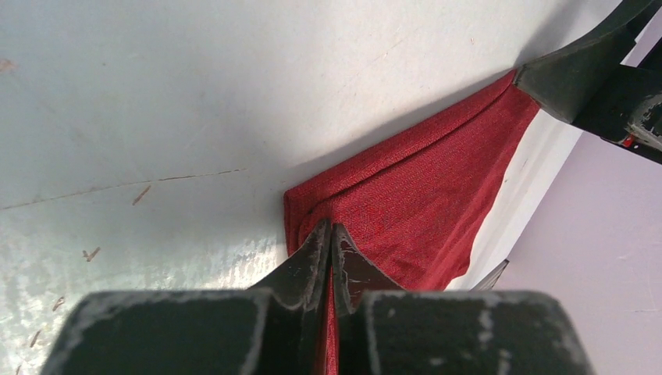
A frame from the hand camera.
**fingertips to the cloth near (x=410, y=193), forward component along the approach axis only? Give it in cm. Digits only.**
3.9

**How should I move, left or right, to get my gripper in line with the cloth?**
right

